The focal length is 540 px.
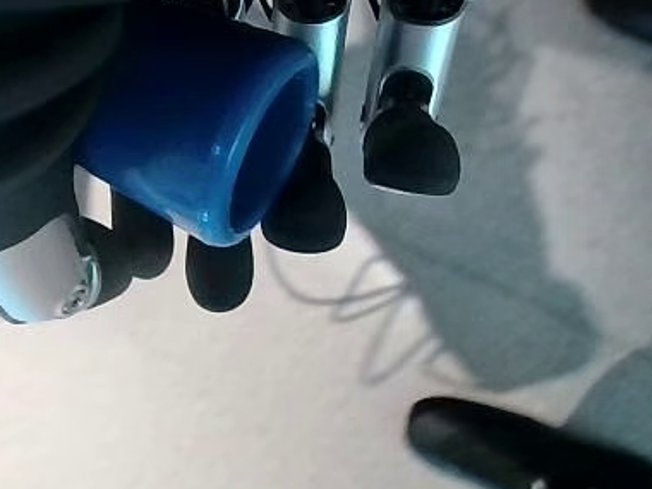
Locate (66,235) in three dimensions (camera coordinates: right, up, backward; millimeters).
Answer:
(-43, 1, -86)

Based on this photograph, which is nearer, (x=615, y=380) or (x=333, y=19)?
(x=333, y=19)

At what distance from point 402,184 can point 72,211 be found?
7.6cm

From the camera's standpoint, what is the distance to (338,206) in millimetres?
129

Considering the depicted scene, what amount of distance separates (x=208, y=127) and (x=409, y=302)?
483 mm

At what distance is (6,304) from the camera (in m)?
0.09

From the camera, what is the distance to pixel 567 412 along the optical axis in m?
0.53

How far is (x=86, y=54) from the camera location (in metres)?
0.06

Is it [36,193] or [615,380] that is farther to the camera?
[615,380]

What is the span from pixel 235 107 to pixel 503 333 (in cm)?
49.9

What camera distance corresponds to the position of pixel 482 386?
1.777 feet

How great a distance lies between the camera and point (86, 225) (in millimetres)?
94

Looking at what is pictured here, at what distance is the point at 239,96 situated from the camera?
8.1cm

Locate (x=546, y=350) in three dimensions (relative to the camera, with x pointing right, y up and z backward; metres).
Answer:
(0.196, -0.097, -0.531)

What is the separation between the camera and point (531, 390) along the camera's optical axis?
535 mm

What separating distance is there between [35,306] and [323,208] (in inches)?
2.54
